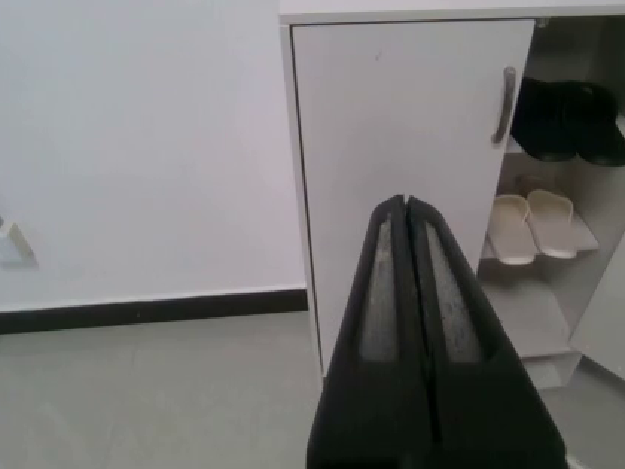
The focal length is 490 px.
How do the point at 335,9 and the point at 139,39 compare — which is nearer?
the point at 335,9

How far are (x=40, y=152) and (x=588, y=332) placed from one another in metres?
0.989

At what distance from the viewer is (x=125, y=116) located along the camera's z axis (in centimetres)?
82.5

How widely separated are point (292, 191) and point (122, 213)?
0.319 meters

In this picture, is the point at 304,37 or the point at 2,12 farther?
the point at 2,12

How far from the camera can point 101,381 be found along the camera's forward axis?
3.493 ft

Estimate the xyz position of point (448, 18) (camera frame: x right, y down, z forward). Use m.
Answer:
(0.129, -0.204, 0.449)

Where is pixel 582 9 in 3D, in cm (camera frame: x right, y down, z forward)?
(26.2, -21.8, 44.7)

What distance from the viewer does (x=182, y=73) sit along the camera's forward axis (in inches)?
30.63

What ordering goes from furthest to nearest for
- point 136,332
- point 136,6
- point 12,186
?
1. point 136,332
2. point 12,186
3. point 136,6

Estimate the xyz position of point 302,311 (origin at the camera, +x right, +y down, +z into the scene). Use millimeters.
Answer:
(-20, 179, 1145)

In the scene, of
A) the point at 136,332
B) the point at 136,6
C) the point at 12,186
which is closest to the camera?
the point at 136,6

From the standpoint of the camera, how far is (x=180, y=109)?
0.818m

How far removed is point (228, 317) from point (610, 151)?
852 millimetres

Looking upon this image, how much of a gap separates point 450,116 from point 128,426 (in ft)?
2.796

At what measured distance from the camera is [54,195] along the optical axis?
0.923 metres

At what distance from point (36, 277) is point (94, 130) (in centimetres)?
39.6

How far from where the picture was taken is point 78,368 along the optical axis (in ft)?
3.573

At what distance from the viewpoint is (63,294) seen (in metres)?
1.093

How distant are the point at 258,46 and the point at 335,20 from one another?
33.2cm

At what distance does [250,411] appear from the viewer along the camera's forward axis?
992 millimetres

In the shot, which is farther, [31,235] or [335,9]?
[31,235]

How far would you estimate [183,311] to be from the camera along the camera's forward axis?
1.133 m
